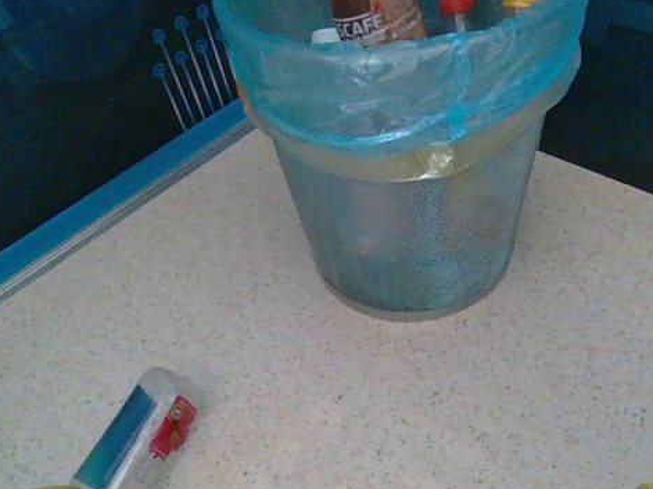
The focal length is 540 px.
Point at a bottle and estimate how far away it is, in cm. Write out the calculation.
Position in the image: (376, 9)
Endpoints: (333, 13), (416, 0)
Size in the image = √((416 - 333)² + (13 - 0)²) = 84 px
Actual size ≈ 5.8 cm
Depth = focal length × actual size / size in the image = 540 × 5.8 / 84 = 37.3 cm
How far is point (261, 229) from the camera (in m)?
0.64
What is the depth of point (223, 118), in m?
0.84
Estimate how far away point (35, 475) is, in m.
0.48
